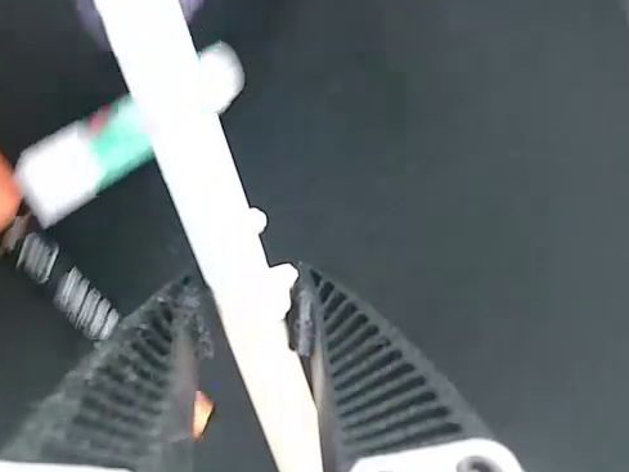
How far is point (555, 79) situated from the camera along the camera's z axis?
31.4cm

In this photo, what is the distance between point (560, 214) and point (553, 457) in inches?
4.74

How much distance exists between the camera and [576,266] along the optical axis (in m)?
0.311

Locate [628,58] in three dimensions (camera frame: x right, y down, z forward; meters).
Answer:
(0.181, -0.102, 0.339)

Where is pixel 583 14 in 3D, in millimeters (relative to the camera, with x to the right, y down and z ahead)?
(150, -123, 326)

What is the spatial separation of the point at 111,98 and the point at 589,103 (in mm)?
252

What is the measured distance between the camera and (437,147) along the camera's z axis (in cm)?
27.9

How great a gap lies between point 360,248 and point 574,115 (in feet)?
0.499

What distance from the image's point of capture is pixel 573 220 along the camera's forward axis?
0.312 m

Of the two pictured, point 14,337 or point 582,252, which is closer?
point 14,337

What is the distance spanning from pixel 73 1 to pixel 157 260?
0.101 meters

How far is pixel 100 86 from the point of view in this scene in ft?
0.702

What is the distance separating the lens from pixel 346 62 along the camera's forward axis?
0.260m

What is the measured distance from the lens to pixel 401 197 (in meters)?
0.268

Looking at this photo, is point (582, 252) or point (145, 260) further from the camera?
point (582, 252)

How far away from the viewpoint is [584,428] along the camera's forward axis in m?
0.303

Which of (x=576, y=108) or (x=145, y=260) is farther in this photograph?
(x=576, y=108)

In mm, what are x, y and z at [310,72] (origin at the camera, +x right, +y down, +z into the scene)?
(-2, -71, 252)

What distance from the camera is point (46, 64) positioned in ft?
0.678

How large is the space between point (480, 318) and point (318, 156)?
4.35 inches

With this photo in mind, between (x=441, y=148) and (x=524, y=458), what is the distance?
0.152m
